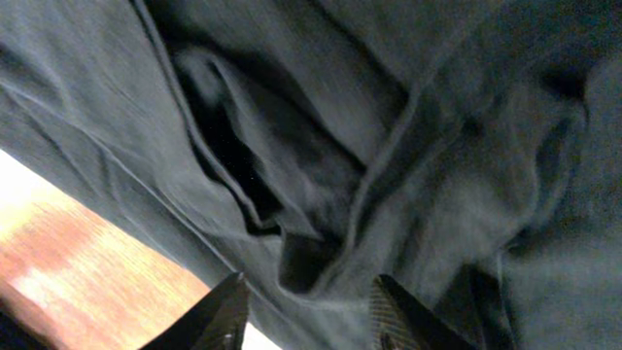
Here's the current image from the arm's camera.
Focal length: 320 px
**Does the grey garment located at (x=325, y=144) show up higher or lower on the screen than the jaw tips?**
higher

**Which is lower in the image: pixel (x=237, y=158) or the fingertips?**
the fingertips

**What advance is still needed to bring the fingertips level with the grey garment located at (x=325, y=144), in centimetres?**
5.1

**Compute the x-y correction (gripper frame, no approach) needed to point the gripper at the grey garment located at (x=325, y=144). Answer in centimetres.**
right 0.7; up 2.8

